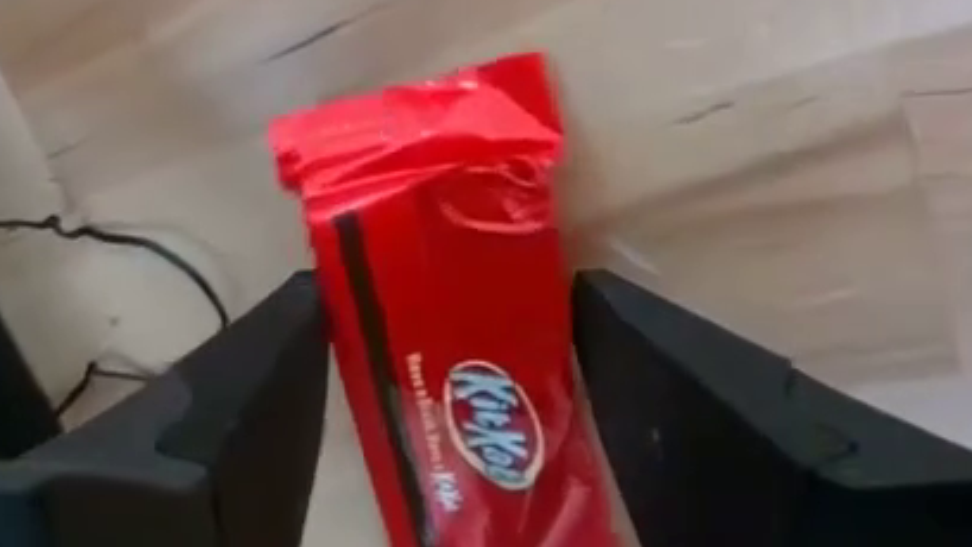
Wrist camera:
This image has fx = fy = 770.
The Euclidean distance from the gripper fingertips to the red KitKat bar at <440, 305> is 0.022 m.
